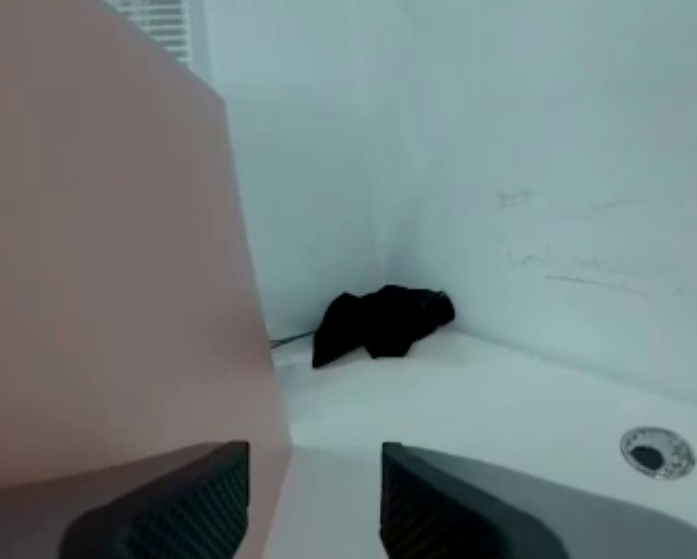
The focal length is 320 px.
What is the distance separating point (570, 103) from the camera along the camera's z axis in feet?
0.960

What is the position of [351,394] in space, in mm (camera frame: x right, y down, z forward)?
(5, 140, 379)

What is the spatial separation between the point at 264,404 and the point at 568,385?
323 mm

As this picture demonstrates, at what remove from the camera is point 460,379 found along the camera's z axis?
0.374 m

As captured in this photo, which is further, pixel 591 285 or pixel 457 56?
pixel 457 56

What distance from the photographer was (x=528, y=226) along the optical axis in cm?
37.9

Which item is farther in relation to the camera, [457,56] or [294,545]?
[457,56]

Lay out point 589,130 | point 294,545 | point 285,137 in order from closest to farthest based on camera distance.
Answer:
1. point 294,545
2. point 589,130
3. point 285,137

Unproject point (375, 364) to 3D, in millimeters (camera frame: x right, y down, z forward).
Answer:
(39, 120, 447)

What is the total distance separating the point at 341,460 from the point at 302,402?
11.5 centimetres

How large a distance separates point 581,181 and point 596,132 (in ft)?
0.177

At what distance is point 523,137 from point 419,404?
1.102 feet

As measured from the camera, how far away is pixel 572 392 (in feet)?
0.997

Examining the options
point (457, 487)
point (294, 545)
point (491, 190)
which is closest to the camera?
point (457, 487)

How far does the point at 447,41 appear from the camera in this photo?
1.294ft

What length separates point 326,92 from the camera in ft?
1.834

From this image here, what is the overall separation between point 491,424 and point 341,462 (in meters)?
0.149

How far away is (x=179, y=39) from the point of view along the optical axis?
44.7 cm

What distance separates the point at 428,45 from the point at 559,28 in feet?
0.671

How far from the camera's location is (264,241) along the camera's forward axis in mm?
535

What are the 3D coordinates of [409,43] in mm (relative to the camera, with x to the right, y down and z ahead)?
(103, -375, 449)

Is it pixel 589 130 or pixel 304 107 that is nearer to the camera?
pixel 589 130

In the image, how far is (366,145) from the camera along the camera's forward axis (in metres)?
0.607
